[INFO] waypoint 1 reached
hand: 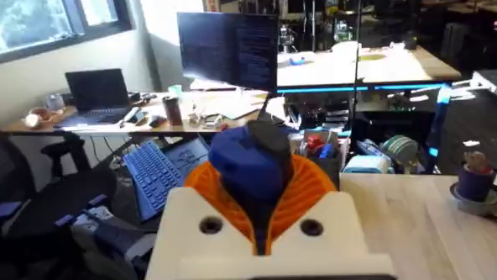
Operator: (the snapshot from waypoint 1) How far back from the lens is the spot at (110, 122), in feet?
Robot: 6.1 feet.
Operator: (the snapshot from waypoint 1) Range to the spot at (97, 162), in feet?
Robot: 9.7 feet.
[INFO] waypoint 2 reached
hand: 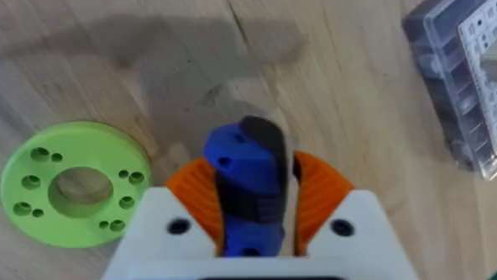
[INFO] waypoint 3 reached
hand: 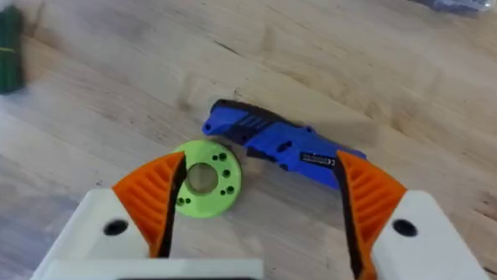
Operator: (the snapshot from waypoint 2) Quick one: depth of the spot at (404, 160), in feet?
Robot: 1.0 feet.
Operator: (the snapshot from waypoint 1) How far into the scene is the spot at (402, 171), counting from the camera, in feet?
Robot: 3.6 feet.
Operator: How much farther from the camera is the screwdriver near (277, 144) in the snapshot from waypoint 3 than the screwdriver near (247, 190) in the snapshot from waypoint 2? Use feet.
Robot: 0.5 feet.
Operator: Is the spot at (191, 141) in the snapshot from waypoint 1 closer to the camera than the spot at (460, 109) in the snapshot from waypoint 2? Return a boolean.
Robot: False
